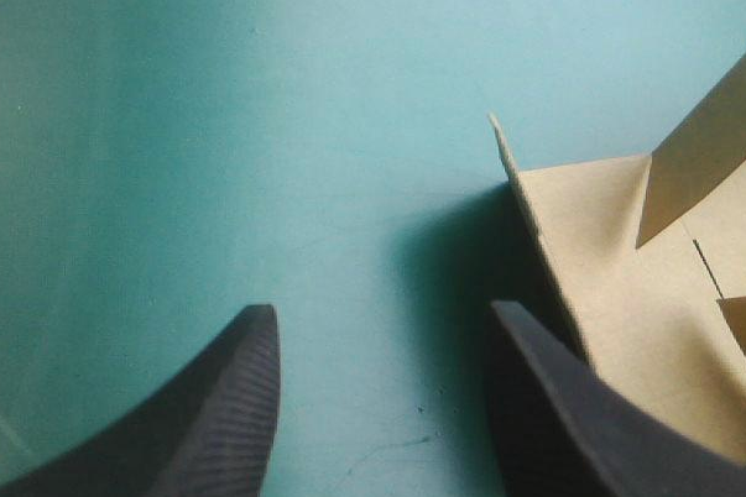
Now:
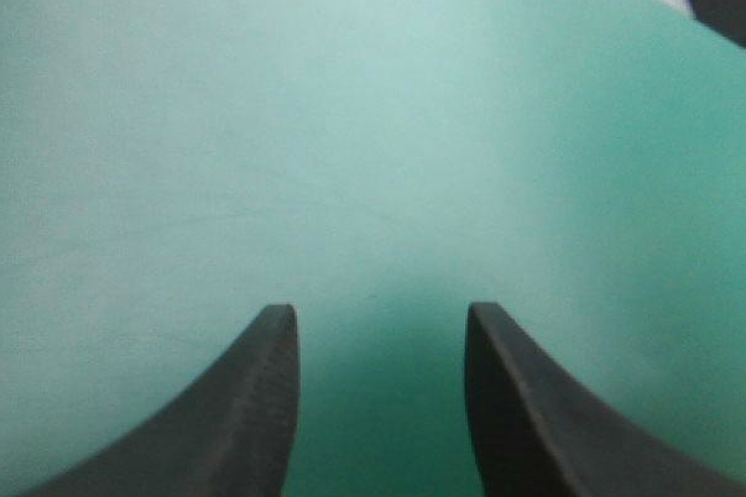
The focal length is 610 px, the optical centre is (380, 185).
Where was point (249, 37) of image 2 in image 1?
[471, 64]
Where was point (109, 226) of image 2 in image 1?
[372, 217]
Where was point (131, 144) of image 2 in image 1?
[385, 156]
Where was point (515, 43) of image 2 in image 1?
[741, 38]
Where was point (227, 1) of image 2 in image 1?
[453, 37]
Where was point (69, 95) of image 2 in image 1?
[343, 123]
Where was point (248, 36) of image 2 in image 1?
[470, 63]
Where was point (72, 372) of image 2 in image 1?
[352, 319]
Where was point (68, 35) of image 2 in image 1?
[341, 79]
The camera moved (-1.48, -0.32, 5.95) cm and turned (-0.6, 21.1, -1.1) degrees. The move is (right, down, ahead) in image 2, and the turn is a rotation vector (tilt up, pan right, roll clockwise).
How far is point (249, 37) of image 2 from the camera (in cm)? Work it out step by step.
In image 1: (471, 64)
Lens distortion: small
Corrected for the turn = (471, 64) rotated by (0.6, -21.1, 1.1) degrees = (246, 55)
Parallax in y = 55 − 37 = 18 px
Pixels from centre = 55 − 185 = -130 px
Depth = (focal length × move down − pixels from centre × move ahead) ÷ parallax = (610 × (-0.32) − (-130) × 5.95) ÷ 18 = (-195.2 − (-773.5)) ÷ 18 = 578.3 ÷ 18 = 32.1 cm
